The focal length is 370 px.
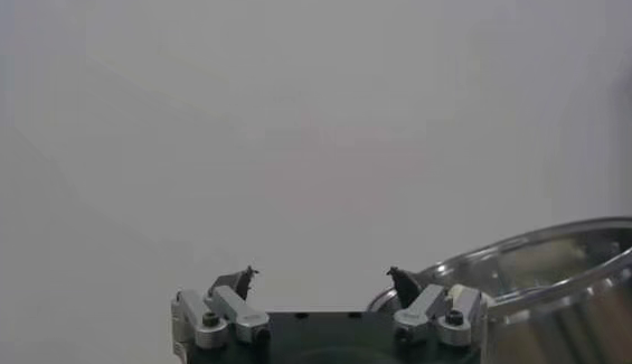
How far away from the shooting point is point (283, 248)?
70.3 cm

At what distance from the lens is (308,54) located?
75.6cm

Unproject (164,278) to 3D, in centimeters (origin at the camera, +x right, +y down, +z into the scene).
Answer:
(-28.1, 17.8, 66.6)

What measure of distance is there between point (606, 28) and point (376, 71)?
0.559m

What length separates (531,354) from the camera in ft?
0.902

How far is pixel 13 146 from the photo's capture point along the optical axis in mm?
647

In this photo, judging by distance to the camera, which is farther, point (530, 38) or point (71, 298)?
point (530, 38)

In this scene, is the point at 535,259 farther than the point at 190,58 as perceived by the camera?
No

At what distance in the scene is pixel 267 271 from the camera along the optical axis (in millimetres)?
695

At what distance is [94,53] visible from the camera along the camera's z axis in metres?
0.684

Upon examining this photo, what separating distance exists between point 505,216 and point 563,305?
1.764 feet

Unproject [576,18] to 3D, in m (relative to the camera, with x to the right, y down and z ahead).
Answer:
(0.591, -0.370, 0.859)

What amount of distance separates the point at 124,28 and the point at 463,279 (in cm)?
74.4

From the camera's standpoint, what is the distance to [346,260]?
2.329 feet

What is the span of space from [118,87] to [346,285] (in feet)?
1.887

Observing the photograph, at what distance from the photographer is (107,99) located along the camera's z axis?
682mm

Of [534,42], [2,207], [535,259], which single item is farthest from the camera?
[534,42]
